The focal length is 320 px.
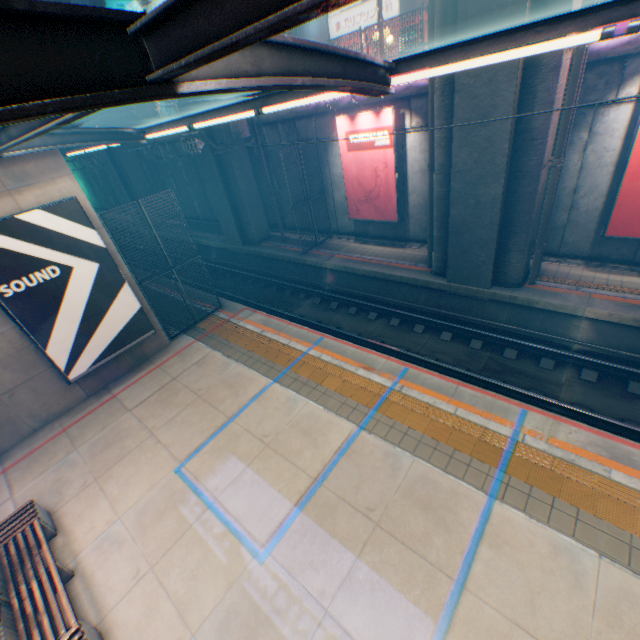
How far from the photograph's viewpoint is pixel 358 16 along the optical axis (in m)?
23.5

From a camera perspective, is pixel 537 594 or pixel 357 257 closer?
pixel 537 594

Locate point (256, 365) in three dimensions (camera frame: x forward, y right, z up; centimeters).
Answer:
(1013, -201, -144)

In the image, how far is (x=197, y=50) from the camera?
1.81m

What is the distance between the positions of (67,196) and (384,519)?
11.1 m

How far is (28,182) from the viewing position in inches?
318

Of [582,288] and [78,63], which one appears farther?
[582,288]

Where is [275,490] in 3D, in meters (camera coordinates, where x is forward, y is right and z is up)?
(6.68, -0.93, -3.56)

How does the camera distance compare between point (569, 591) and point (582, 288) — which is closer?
point (569, 591)

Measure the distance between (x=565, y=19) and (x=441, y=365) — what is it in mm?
8232

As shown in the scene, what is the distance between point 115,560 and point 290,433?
4.05m

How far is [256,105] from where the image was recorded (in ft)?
18.5

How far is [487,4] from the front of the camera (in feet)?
24.3

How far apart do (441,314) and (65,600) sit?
40.7 ft

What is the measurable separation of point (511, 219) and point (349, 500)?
9232 mm

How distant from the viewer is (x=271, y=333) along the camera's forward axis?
11422 mm

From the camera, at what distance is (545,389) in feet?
29.2

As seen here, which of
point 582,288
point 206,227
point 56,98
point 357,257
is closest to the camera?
point 56,98

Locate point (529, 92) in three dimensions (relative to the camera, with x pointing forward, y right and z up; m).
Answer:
(8.06, 5.28, 5.73)

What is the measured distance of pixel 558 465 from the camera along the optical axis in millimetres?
6066

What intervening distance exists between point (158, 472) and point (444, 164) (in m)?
11.9

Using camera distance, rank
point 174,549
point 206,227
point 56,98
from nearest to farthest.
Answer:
point 56,98 → point 174,549 → point 206,227

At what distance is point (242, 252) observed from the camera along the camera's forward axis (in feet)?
65.1
